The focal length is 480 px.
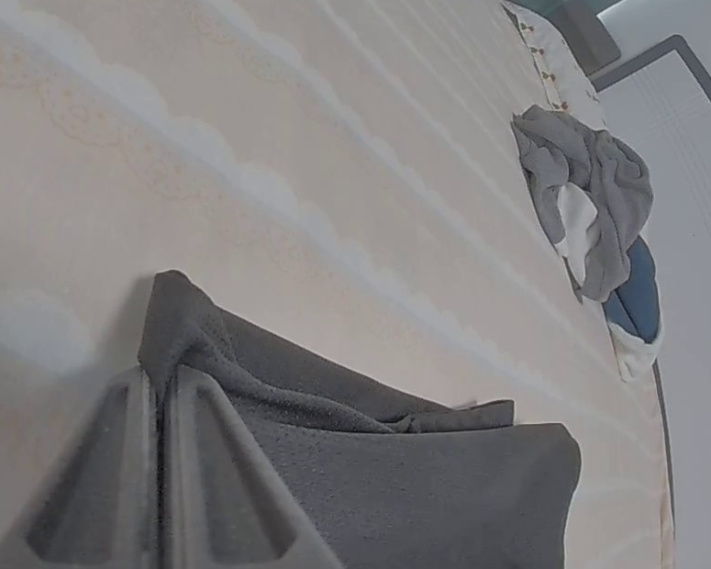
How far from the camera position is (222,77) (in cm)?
16.1

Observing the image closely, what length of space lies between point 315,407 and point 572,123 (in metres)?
0.64

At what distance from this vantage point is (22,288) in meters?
0.09

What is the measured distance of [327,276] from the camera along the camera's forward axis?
0.18 metres

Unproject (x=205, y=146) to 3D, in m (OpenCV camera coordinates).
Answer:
(-0.047, -0.044, 0.146)

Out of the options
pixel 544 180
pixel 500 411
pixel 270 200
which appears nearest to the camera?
pixel 270 200

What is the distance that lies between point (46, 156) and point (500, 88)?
2.138ft

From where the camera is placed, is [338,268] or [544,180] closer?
[338,268]

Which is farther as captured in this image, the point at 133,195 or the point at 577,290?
the point at 577,290

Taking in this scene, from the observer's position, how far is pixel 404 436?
7.23 inches

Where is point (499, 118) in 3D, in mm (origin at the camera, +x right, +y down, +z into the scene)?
(172, -175, 547)

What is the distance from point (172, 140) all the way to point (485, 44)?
27.41 inches

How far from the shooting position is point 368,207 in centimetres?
22.5

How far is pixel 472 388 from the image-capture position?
0.898ft

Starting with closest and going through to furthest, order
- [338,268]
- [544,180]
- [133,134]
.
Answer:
[133,134] → [338,268] → [544,180]

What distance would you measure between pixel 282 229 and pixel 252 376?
5.8cm

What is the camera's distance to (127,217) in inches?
4.56

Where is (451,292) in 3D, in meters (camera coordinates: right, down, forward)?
(0.052, 0.005, 0.280)

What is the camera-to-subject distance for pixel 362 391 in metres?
0.18

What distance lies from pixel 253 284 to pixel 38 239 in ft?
0.23

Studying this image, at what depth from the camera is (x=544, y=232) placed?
21.47 inches

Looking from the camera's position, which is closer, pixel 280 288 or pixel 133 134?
pixel 133 134

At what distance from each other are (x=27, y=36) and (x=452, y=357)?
0.24 metres
